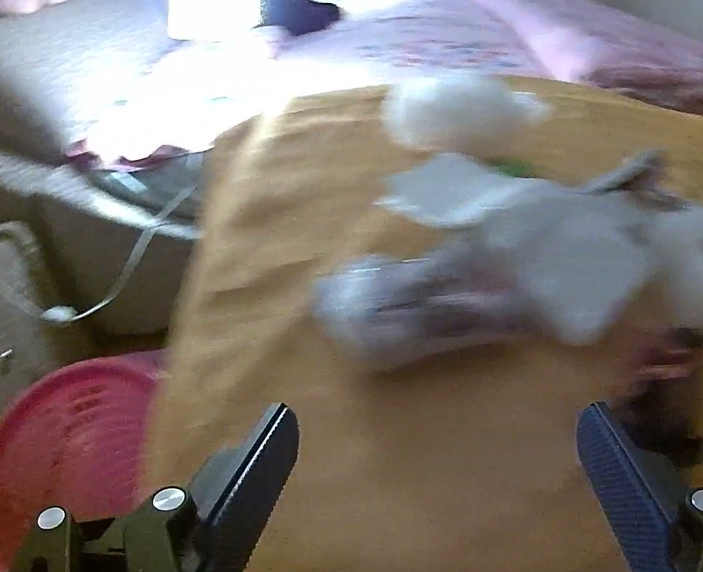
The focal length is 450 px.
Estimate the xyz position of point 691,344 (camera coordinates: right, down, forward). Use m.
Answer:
(0.157, 0.027, 0.164)

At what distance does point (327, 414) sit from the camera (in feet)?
0.560

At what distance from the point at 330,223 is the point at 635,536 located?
0.735 ft

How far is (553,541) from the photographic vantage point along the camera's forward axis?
0.122m

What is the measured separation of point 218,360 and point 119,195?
0.786 meters

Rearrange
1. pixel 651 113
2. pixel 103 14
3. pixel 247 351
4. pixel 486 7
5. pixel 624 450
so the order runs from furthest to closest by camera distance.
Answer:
pixel 486 7 → pixel 103 14 → pixel 651 113 → pixel 247 351 → pixel 624 450

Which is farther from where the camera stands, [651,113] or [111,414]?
[651,113]

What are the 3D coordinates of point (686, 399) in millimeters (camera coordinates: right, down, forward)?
(140, 49, 147)

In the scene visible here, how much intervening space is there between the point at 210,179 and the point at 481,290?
0.962ft

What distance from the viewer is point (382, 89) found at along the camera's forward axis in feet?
1.406

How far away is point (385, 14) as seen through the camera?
5.339 ft

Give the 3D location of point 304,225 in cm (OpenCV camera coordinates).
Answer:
(-2.8, -3.5, 26.2)

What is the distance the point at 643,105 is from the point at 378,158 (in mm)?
352

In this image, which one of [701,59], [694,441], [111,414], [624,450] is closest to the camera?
[624,450]

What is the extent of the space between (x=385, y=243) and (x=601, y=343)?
12.4 cm

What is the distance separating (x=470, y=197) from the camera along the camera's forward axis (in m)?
0.211

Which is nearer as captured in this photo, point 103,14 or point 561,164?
point 561,164

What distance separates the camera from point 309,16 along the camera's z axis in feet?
4.633

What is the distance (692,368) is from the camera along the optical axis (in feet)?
0.517

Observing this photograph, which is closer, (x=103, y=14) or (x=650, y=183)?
(x=650, y=183)

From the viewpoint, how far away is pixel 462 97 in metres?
0.272

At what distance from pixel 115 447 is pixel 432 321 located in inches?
10.45

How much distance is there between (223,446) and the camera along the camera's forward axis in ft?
0.533
